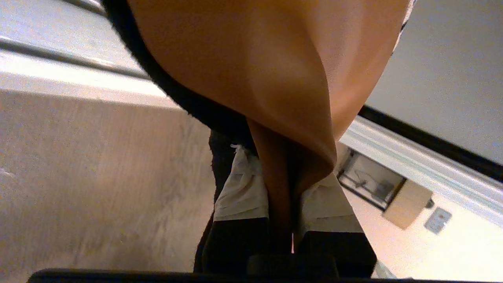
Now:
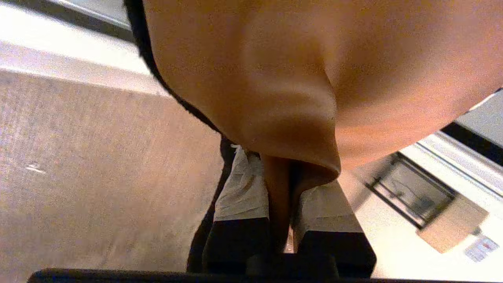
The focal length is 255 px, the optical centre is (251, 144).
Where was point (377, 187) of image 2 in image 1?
[342, 179]
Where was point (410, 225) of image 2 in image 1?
[376, 209]
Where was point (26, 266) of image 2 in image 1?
[2, 266]
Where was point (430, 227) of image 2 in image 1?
[391, 208]
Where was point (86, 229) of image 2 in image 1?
[54, 228]
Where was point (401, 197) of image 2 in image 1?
[365, 185]
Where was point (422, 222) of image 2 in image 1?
[385, 205]
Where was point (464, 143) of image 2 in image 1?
[373, 119]
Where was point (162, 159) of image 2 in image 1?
[117, 160]
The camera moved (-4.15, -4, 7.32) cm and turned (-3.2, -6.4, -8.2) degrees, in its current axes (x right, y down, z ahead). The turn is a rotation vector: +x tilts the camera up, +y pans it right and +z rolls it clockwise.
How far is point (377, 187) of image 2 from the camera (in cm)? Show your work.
In image 1: (342, 179)
Lens distortion: small
Without the rotation = (342, 179) rotated by (3.2, 6.4, 8.2) degrees = (369, 181)
Disparity in x = 369 - 377 = -8 px, too small to triangulate
Estimated depth ≈ 247.3 cm
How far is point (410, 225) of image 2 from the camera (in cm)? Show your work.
In image 1: (376, 209)
Lens distortion: small
Without the rotation = (376, 209) rotated by (3.2, 6.4, 8.2) degrees = (401, 218)
Disparity in x = 401 - 410 = -9 px, too small to triangulate
Estimated depth ≈ 228.8 cm
